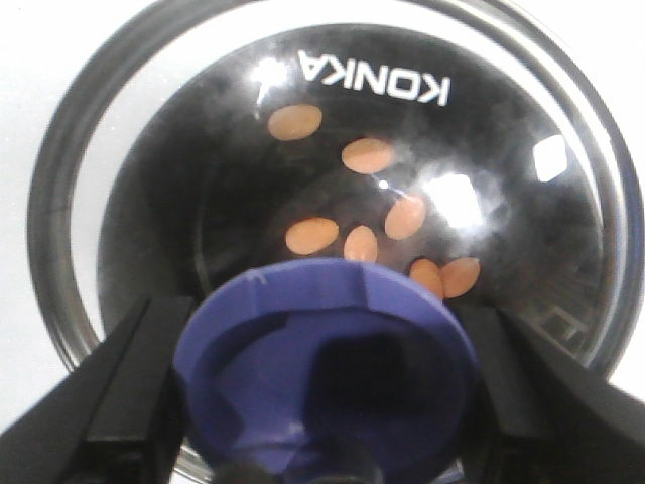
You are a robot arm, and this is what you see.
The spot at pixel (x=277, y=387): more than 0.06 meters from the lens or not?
Yes.
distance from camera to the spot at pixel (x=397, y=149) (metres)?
~0.178 meters.
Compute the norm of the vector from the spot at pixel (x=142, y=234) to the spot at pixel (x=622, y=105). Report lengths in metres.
~0.228 meters.
